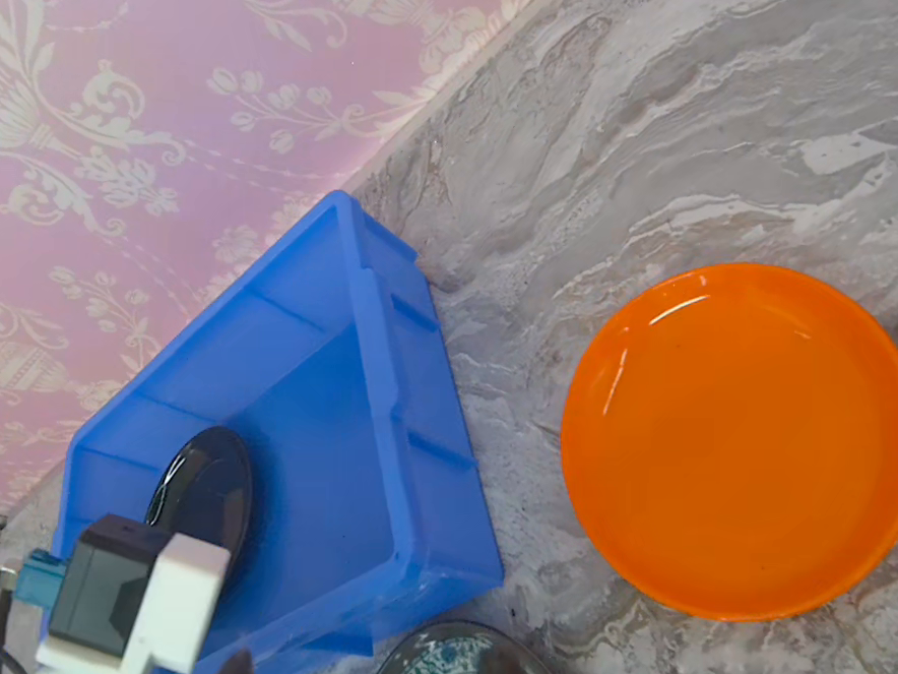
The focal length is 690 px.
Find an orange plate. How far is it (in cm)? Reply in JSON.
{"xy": [740, 423], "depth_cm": 31.8}
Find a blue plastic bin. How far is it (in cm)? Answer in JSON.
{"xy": [313, 364], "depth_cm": 55.4}
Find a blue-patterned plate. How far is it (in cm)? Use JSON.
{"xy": [429, 673], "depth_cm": 38.1}
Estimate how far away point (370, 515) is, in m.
0.454
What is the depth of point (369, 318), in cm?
38.3
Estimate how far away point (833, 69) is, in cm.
34.8
